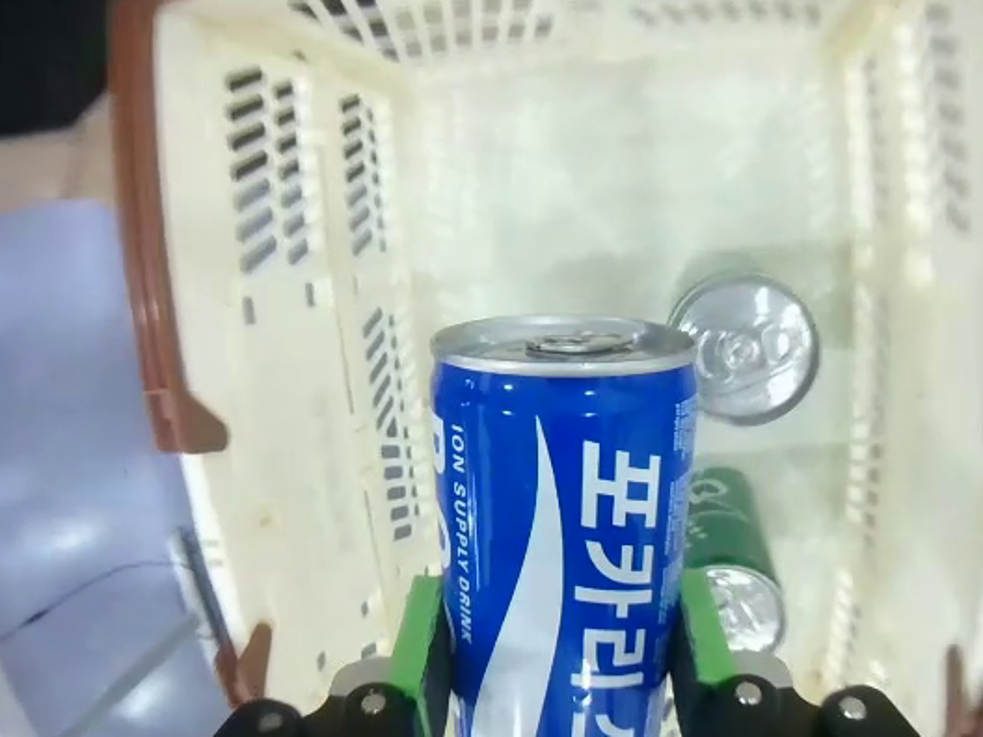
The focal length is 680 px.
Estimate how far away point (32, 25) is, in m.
0.35
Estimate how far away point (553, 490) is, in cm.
10.8
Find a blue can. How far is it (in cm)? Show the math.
Location: (563, 626)
Endpoints: (444, 581), (678, 581)
Size in pixels = 678 - 444 = 234 px
Physical size ≈ 4.3 cm
Distance from the camera = focal length × physical size / size in pixels = 680 × 4.3 / 234 = 12.5 cm
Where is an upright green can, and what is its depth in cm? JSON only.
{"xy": [743, 347], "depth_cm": 21.1}
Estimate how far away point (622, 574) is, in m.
0.11
